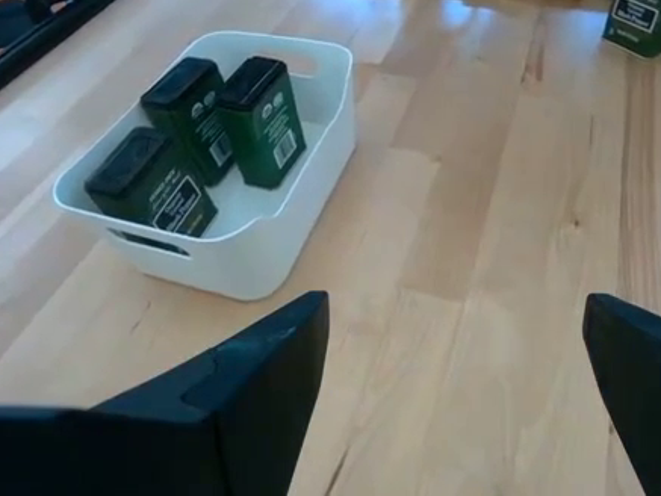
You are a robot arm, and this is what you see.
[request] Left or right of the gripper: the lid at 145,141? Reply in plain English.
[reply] Easy: left.
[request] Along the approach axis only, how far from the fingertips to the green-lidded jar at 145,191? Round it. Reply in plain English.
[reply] 0.19 m ahead.
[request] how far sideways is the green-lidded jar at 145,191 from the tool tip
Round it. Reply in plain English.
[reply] Estimate: 0.17 m left.
